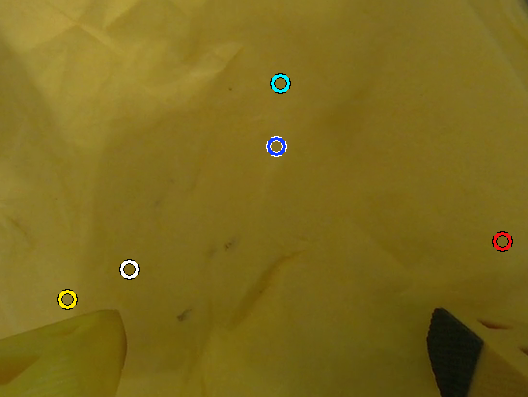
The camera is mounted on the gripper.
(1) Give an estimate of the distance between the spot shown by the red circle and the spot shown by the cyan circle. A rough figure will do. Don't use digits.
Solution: Seven centimetres
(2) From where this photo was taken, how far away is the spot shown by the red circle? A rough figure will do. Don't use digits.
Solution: Nine centimetres
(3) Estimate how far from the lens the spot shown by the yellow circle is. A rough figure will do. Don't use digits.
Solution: Ten centimetres
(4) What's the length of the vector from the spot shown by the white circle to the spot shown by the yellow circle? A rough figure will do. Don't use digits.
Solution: Two centimetres
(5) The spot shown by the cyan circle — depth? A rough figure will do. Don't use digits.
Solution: Ten centimetres
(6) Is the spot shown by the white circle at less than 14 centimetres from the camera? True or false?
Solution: True
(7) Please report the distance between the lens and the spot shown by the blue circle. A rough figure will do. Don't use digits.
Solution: Ten centimetres
